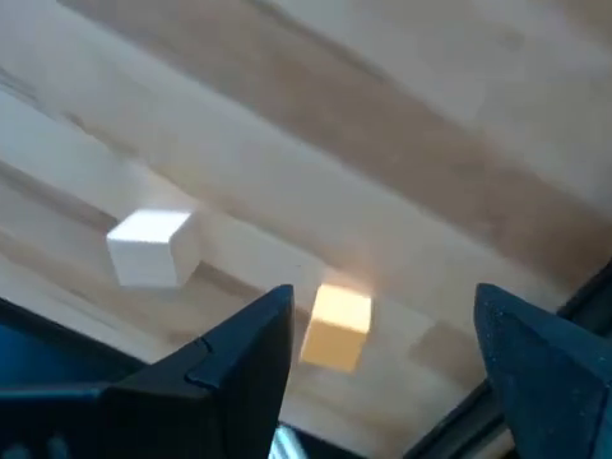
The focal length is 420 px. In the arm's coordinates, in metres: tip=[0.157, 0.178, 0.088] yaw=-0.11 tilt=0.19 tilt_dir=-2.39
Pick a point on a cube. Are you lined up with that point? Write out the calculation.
Cube: at (153, 241)
Spot straight below the gripper: (398, 169)
Offset right in the image ≈ -0.107 m
Offset up in the image ≈ -0.025 m
Image right, in the arm's axes = (cos(yaw), sin(yaw)) = (cos(-0.11), sin(-0.11)) = (0.994, -0.110)
Image up, in the arm's axes = (-sin(yaw), cos(yaw)) = (0.110, 0.994)
Move = offset right × image right + offset up × image up = -0.107 × (0.994, -0.110) + (-0.025) × (0.110, 0.994) = (-0.109, -0.013) m
New position = tip + move = (0.157, 0.178) + (-0.109, -0.013) = (0.048, 0.165) m
Length of the move = √((-0.109)² + (-0.013)²) = 0.110 m
Lined up (within 0.02 m)? 0.110 ≥ 0.02, so no
